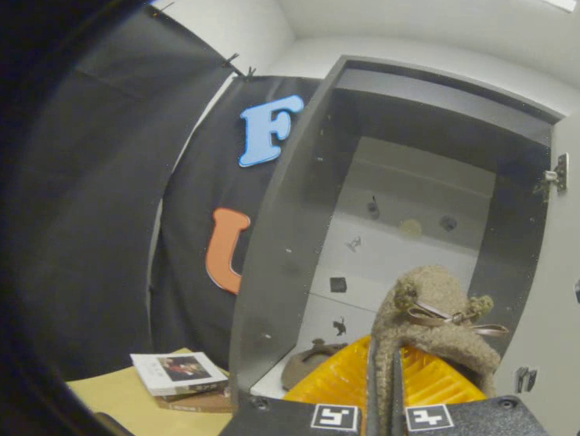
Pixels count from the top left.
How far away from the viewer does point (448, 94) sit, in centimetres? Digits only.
31.1
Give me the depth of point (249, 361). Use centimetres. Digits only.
32.7
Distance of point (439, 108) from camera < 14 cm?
no
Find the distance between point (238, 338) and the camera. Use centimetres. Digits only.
30.6
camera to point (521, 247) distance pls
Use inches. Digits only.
10.8
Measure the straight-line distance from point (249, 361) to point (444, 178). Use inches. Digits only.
22.9
